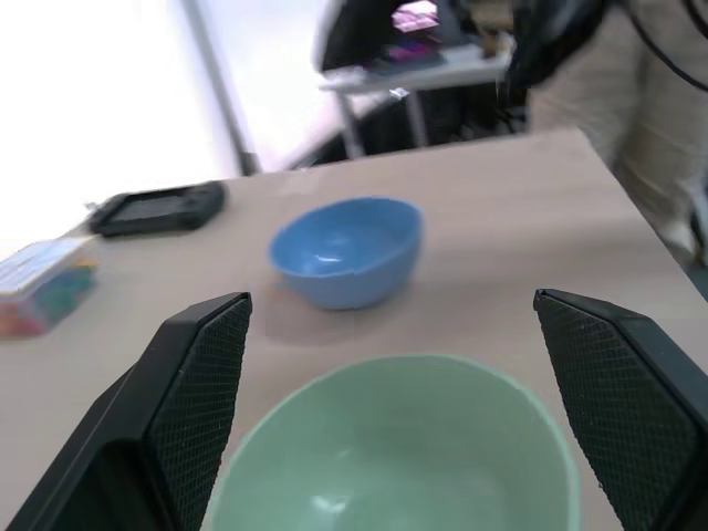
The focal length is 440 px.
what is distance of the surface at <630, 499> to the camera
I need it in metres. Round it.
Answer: Close to 0.07 metres.
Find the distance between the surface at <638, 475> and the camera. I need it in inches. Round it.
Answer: It's roughly 3 inches from the lens.
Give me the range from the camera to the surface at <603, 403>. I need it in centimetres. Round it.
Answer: Its depth is about 8 centimetres.
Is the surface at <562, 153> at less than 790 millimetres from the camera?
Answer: Yes
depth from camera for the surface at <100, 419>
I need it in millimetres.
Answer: Estimated at 59 millimetres.
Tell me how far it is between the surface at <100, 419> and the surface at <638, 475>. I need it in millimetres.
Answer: Estimated: 80 millimetres.
